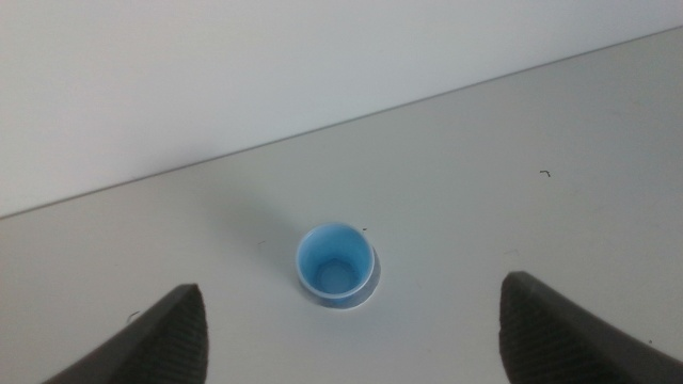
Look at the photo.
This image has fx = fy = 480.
fingertips to the cup at (337, 262) along approach axis	35cm.
